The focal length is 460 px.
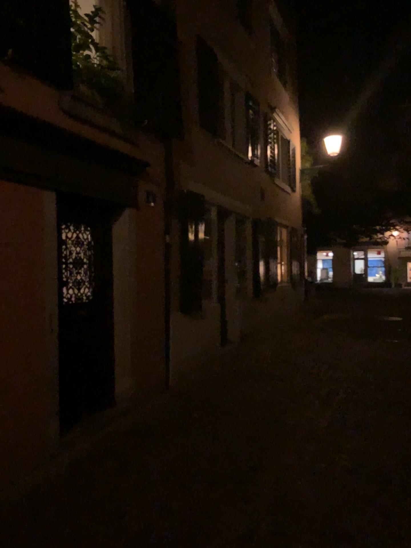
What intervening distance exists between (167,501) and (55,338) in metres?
1.46

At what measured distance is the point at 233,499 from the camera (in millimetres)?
2963

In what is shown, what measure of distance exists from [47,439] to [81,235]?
1741mm

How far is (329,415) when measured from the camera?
4.36m

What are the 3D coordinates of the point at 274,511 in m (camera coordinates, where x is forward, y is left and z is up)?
(2.80, -0.42, -1.48)

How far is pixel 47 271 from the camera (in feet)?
11.5

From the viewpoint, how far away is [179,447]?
3730 millimetres

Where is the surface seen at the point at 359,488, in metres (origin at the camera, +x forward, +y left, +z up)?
(3.01, -1.01, -1.44)

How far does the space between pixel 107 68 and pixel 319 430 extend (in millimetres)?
3704

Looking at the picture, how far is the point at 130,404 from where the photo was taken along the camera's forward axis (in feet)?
15.3

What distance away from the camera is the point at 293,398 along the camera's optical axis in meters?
4.92

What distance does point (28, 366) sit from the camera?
3299 millimetres

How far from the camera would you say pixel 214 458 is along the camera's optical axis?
3.54m

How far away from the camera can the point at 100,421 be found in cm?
418

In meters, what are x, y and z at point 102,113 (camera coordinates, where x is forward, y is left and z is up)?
(4.11, 0.91, 1.38)

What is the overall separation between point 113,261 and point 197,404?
1.70 meters
